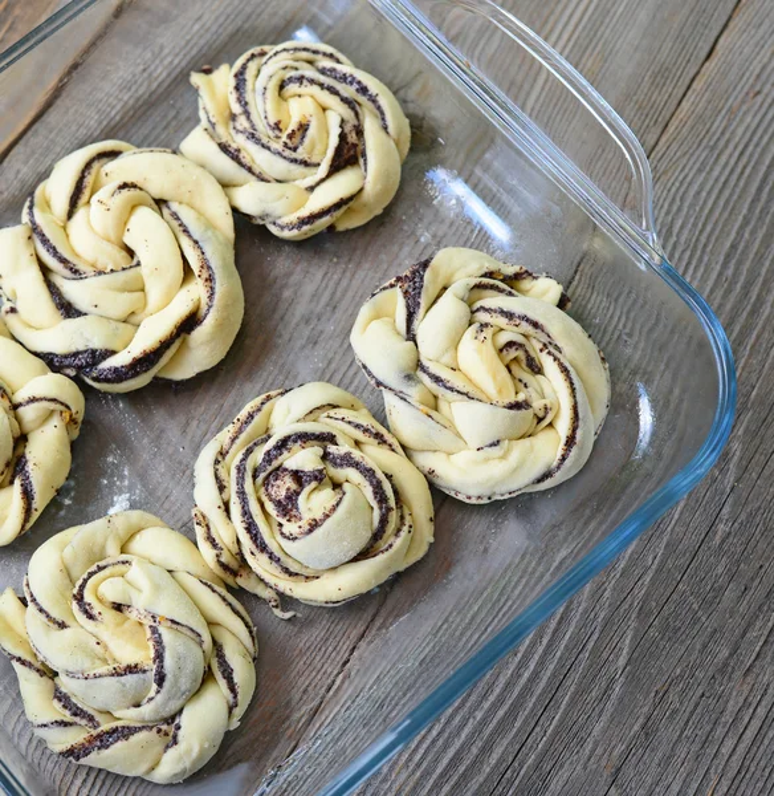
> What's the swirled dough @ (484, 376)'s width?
Width-wise, the swirled dough @ (484, 376) comes in at 0.085 m.
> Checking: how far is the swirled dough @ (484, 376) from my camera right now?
From the viewpoint of this photo, the swirled dough @ (484, 376) is 0.487 m away.
